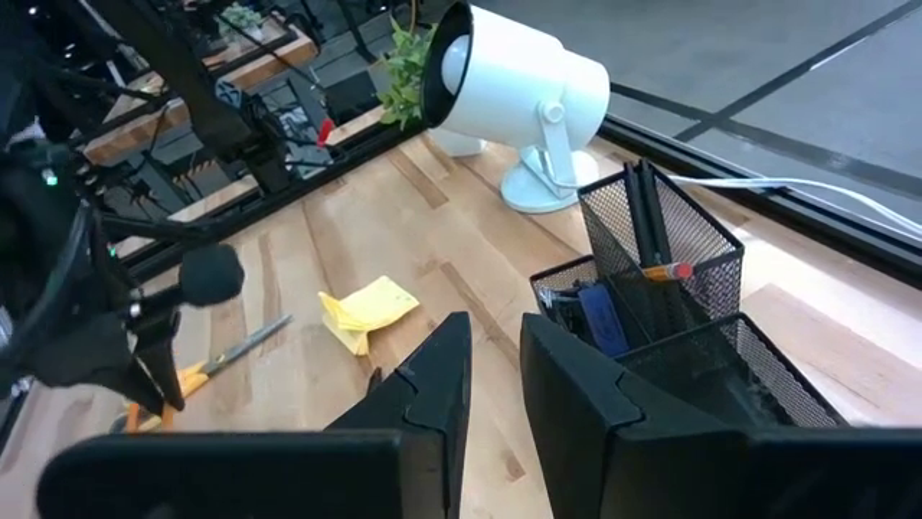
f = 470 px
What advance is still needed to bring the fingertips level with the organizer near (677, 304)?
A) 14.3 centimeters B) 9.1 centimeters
A

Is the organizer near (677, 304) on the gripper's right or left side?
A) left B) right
B

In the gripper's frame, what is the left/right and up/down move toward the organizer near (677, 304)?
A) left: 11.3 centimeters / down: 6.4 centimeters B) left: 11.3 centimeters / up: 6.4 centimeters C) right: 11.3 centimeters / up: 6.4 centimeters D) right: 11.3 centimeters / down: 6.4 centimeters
D

